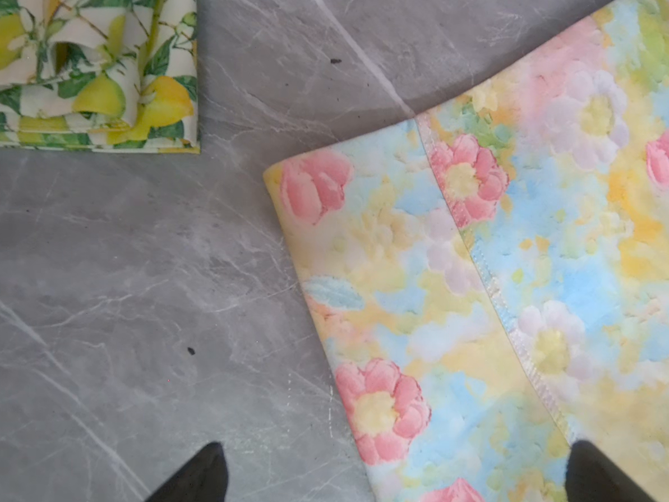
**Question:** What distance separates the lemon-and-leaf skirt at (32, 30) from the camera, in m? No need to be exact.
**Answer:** 0.18 m

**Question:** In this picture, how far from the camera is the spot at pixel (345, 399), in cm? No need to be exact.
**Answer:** 18 cm

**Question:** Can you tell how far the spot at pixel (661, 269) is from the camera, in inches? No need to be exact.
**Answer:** 7 in

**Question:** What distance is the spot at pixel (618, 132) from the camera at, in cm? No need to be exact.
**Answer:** 19 cm

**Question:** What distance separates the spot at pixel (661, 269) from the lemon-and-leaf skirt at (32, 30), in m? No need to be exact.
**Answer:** 0.32 m

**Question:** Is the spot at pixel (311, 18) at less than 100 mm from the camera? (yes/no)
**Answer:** No

